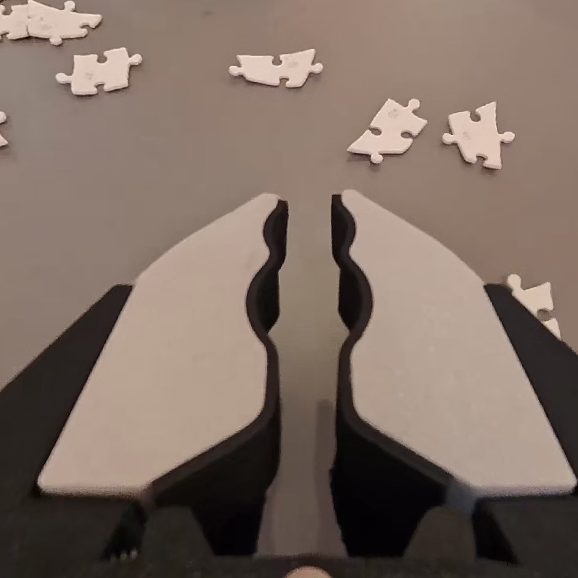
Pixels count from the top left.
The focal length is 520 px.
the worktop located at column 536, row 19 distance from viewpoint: 27.7 cm
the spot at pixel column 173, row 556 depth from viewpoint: 6.0 cm
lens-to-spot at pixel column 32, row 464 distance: 6.9 cm
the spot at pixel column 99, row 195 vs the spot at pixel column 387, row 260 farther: the spot at pixel column 99, row 195
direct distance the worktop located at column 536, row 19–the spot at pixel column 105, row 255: 26.3 cm
